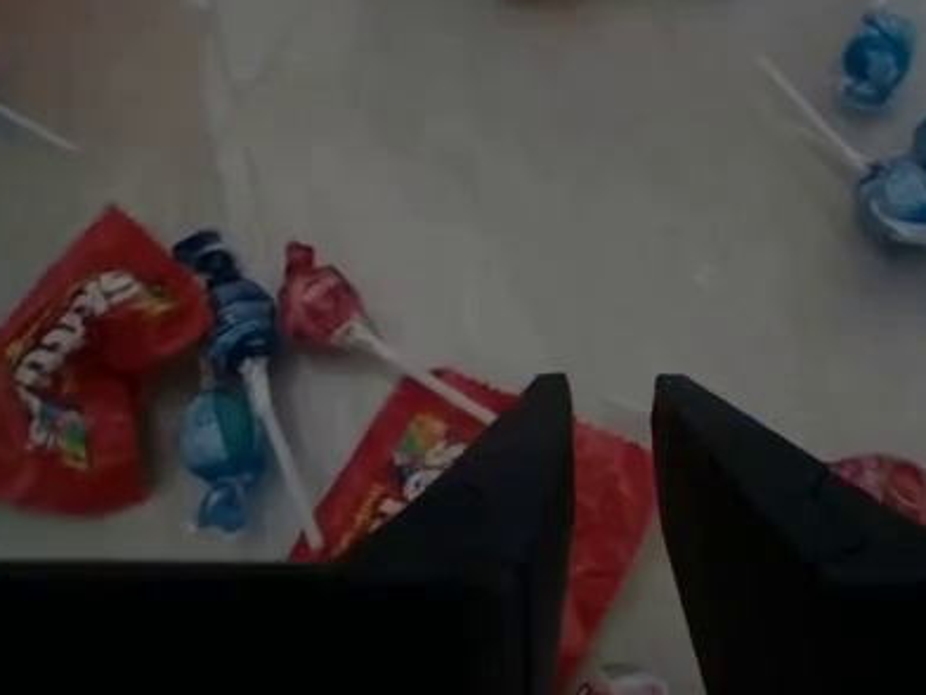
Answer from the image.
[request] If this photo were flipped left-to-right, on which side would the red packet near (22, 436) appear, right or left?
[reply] right
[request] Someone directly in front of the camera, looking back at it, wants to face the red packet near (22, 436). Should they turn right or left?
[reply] right
